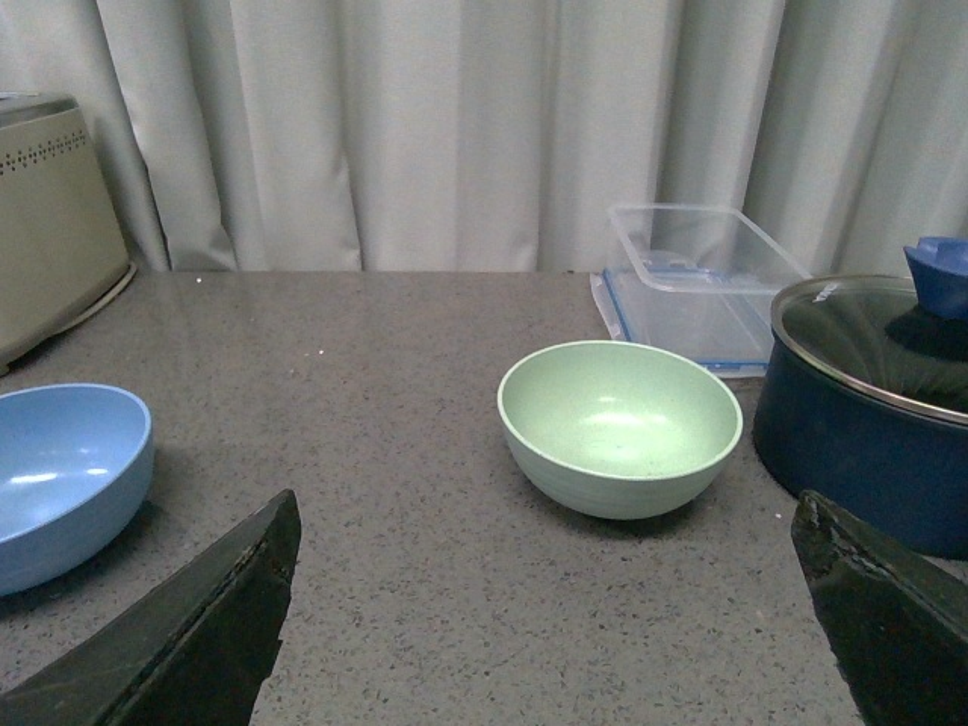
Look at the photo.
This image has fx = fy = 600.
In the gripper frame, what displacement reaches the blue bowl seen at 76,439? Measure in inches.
10.2in to the left, then 5.9in down, then 8.6in forward

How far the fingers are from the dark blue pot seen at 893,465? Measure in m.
0.287m

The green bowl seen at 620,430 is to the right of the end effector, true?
yes

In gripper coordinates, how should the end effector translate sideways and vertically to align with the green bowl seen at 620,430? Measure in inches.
3.2in to the right, then 6.4in down

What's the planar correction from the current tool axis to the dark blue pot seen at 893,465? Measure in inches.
7.9in to the right, then 4.9in down

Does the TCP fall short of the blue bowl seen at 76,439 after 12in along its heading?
no

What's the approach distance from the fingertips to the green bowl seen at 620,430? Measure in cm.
25.0cm

